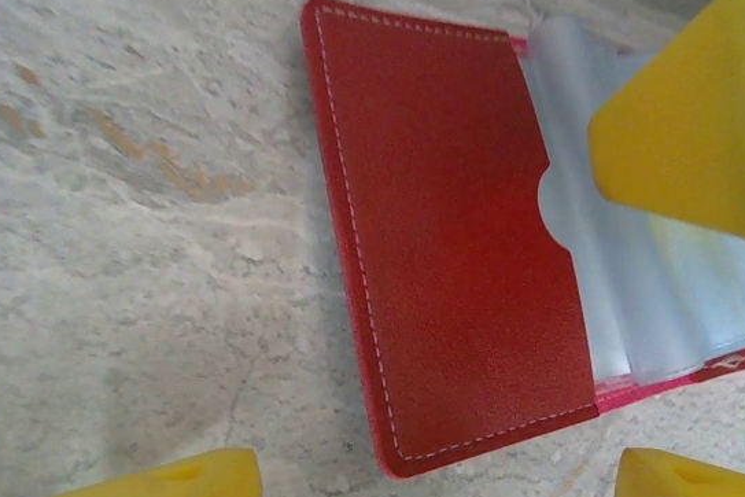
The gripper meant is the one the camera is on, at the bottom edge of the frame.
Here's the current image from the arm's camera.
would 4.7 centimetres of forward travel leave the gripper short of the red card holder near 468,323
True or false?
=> False.
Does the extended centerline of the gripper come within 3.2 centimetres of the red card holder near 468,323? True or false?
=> True.
